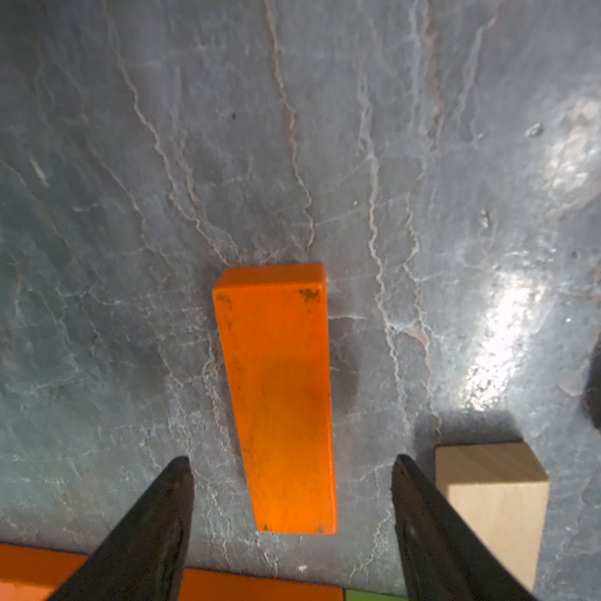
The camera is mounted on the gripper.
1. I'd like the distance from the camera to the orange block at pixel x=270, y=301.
8.7 cm
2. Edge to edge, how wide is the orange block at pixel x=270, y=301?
2.9 cm
